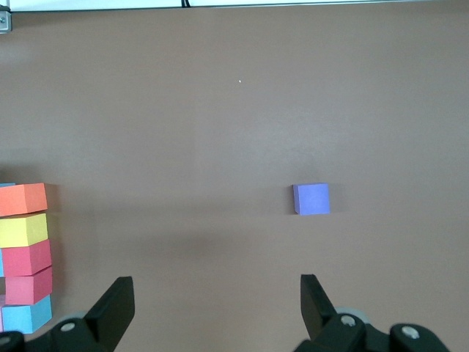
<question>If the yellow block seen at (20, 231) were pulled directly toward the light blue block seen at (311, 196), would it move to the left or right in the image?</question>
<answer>right</answer>
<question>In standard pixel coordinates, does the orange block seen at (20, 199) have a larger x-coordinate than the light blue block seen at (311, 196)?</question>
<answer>no</answer>
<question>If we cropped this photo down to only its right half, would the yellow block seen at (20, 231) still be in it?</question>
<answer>no</answer>
